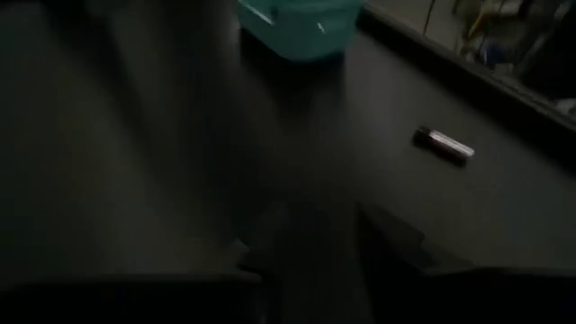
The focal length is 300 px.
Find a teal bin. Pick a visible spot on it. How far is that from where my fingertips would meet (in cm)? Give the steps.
Where the fingertips would meet: at (319, 213), depth ≈ 10.9 cm
Teal bin: at (302, 27), depth ≈ 27.2 cm
Ahead = object depth - fingertip depth = 27.2 - 10.9 = 16.3 cm
Right of the fingertips ≈ 0.1 cm
Down from the fingertips ≈ -14.5 cm
Distance = √(ahead² + right² + down²) = √(16.3² + 0.1² + (-14.5)²) = 21.8 cm
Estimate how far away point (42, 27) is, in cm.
35.3
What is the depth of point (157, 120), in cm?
24.1
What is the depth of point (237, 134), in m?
0.233
